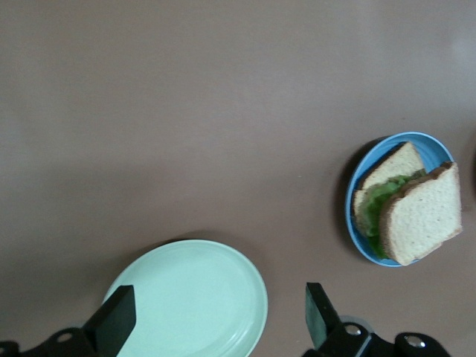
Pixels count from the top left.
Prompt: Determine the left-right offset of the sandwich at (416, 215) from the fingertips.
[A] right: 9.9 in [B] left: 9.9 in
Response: [A]

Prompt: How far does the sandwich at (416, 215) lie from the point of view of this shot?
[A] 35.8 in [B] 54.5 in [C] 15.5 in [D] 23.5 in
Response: [C]

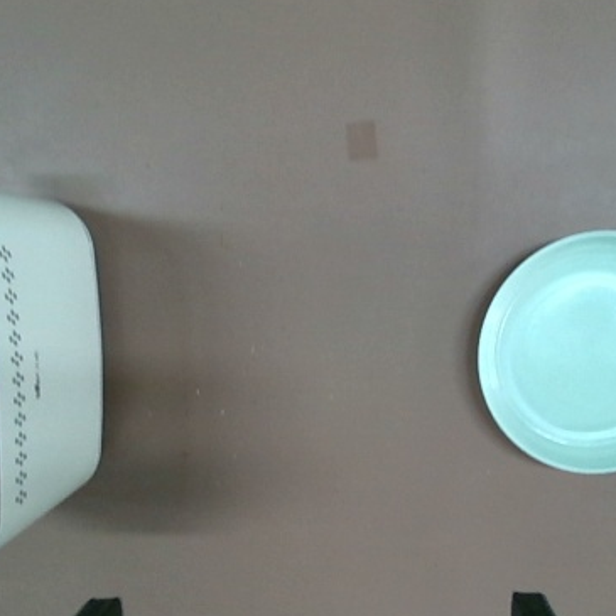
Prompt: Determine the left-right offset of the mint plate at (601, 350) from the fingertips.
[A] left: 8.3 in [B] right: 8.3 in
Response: [B]

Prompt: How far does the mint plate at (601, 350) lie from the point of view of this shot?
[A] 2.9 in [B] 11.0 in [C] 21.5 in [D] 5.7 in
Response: [C]

